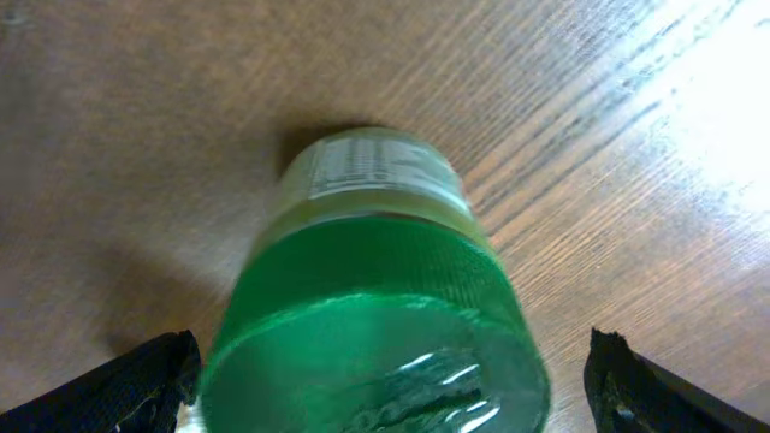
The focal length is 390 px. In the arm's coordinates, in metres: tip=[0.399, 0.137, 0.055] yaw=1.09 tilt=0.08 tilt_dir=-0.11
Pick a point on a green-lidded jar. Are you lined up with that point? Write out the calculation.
Green-lidded jar: at (375, 342)
Spot straight below the gripper: (377, 227)
Error right in the image ≈ -0.001 m
Error up in the image ≈ 0.028 m, after correcting for the viewing angle (in raw pixels, the point is below the landing spot)
Image right, in the arm's axes = (cos(yaw), sin(yaw)) = (cos(1.09), sin(1.09)) = (0.462, 0.887)
Image up, in the arm's axes = (-sin(yaw), cos(yaw)) = (-0.887, 0.462)
Move = error right * image right + error up * image up = -0.001 * (0.462, 0.887) + 0.028 * (-0.887, 0.462) = (-0.025, 0.012) m
Goal = tip + move = (0.399, 0.137) + (-0.025, 0.012) = (0.374, 0.149) m
Distance to move = sqrt((-0.025)^2 + 0.012^2) = 0.028 m
Lined up (within 0.02 m)? 0.028 >= 0.02, so no
